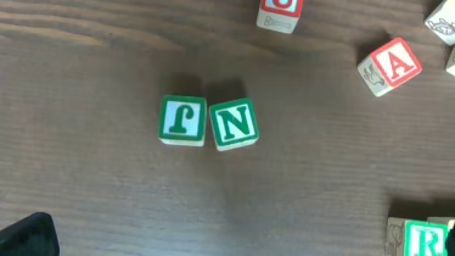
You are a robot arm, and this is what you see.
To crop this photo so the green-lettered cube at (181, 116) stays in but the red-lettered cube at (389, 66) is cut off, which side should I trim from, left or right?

right

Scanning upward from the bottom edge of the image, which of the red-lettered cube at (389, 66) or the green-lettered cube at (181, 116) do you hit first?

the green-lettered cube

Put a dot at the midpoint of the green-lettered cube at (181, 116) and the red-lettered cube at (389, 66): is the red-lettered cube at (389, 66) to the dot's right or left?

right

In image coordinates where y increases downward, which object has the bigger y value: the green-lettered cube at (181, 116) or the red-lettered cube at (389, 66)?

the green-lettered cube

